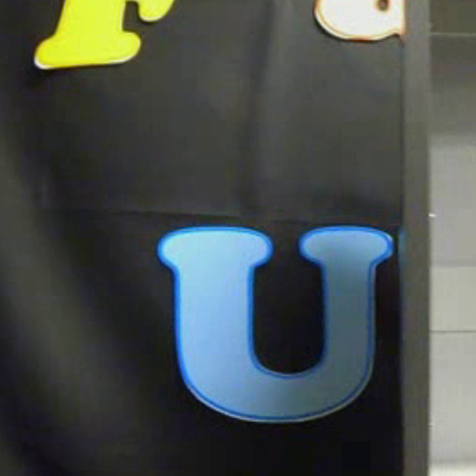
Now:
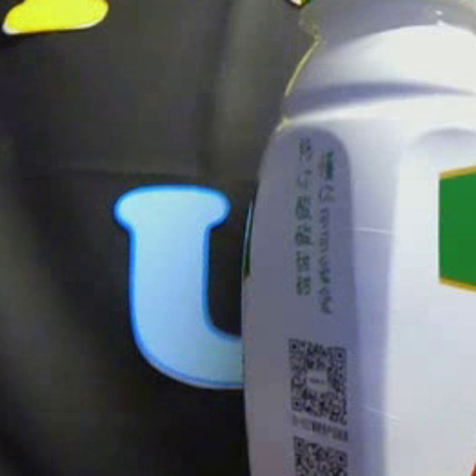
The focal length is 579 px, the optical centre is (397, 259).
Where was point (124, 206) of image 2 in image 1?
[168, 246]
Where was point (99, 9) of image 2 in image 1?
[131, 44]
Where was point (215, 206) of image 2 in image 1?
[258, 246]
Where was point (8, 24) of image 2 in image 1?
[39, 58]
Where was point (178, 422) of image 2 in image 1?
[228, 455]
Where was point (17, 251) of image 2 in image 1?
[62, 290]
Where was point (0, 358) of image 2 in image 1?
[49, 395]
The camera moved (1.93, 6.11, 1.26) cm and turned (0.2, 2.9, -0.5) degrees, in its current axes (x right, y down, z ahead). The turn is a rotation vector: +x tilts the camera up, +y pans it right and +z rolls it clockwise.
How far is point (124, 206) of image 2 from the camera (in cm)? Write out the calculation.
In image 1: (168, 246)
Lens distortion: too large to triangulate
Depth by eye: about 71.9 cm
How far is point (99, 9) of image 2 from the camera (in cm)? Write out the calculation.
In image 1: (131, 44)
Lens distortion: too large to triangulate
Depth by eye: about 75.0 cm
